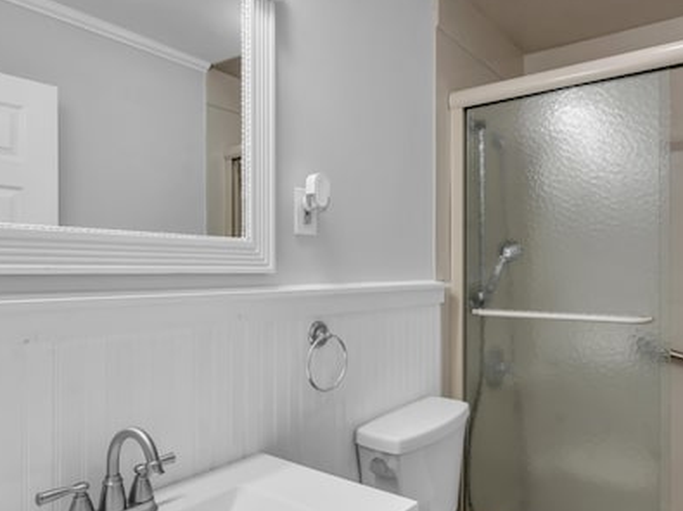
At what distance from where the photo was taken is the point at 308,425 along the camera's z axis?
1.47 m

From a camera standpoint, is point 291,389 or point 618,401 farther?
point 618,401

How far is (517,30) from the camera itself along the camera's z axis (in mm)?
2491

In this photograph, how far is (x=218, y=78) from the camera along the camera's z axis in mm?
1320

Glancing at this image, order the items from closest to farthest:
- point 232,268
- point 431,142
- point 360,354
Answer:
1. point 232,268
2. point 360,354
3. point 431,142

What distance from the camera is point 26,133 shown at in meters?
1.05

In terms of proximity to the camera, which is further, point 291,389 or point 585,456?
point 585,456

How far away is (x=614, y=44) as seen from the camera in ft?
8.09

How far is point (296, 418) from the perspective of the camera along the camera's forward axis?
1.44 m

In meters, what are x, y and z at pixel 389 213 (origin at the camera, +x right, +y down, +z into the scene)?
(0.16, -0.13, 1.79)

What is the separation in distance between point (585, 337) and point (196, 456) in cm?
123

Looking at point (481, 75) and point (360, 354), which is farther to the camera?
point (481, 75)

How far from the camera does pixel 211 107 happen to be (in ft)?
4.29

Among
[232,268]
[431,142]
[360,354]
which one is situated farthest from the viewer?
[431,142]

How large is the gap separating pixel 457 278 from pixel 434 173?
392 millimetres

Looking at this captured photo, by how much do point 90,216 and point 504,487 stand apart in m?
1.64

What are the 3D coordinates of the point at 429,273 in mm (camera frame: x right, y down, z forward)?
(309, 63, 1969)

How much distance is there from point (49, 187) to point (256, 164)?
0.44 m

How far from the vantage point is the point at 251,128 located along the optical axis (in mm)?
1360

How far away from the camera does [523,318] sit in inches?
76.0

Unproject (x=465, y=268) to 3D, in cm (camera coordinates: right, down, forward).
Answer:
(46, 5, 208)

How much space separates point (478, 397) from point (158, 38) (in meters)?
1.53

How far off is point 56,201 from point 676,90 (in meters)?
2.25
